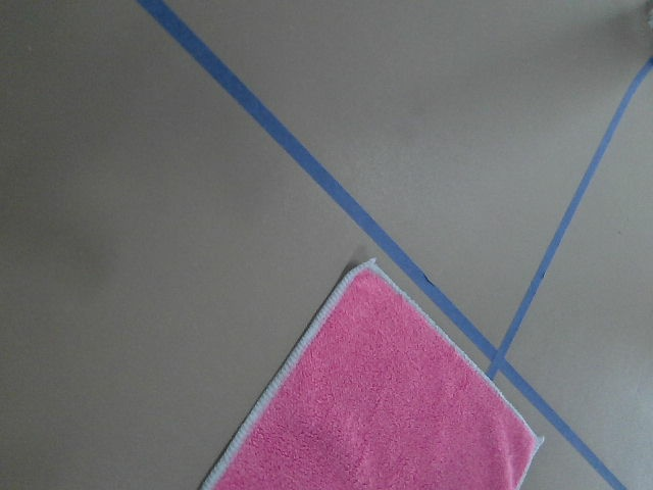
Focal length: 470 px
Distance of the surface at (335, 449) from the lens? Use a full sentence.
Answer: The range from the camera to the surface at (335, 449) is 28.3 centimetres.
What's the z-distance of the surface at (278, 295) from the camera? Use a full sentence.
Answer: The range from the camera to the surface at (278, 295) is 26.6 centimetres.
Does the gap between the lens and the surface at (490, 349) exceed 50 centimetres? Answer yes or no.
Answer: no
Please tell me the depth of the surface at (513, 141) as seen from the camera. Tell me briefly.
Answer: The surface at (513, 141) is at a depth of 36.6 centimetres.
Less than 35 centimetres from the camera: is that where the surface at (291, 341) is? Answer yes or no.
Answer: yes
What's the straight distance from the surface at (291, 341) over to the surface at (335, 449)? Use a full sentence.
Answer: In the real scene, the surface at (291, 341) and the surface at (335, 449) are separated by 7.2 centimetres, point to point.
